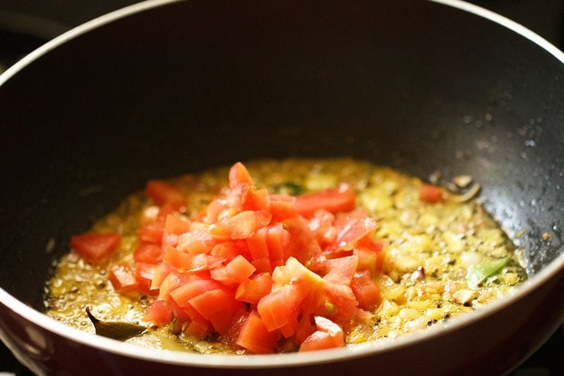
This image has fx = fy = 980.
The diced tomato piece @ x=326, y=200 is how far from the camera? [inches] 15.4
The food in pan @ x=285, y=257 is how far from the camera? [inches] 13.4
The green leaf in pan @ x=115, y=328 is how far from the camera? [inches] 13.1
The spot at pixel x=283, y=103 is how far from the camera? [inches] 16.6
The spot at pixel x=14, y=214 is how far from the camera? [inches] 14.4
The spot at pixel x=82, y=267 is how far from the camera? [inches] 14.9
